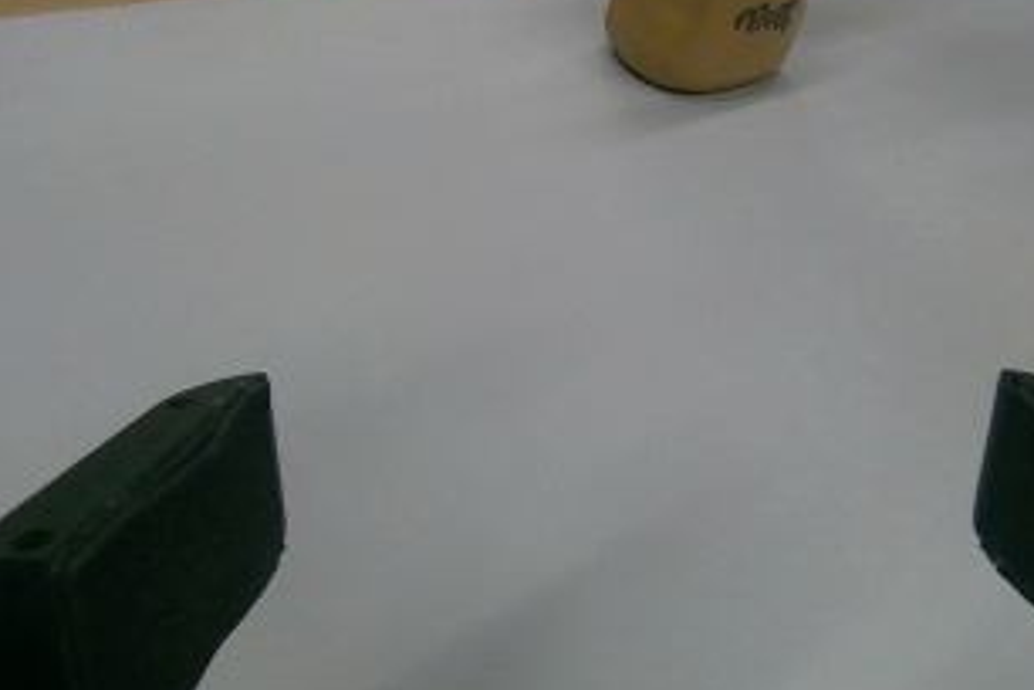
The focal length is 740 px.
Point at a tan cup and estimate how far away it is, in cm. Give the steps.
Location: (707, 5)
Edges: (606, 20), (799, 20)
Apparent size = 799 - 606 = 193 px
Real size ≈ 8.1 cm
Depth = focal length · real size / apparent size = 740 · 8.1 / 193 = 31.1 cm
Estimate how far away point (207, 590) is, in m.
0.073
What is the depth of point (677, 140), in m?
0.287
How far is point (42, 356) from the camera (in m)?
0.183
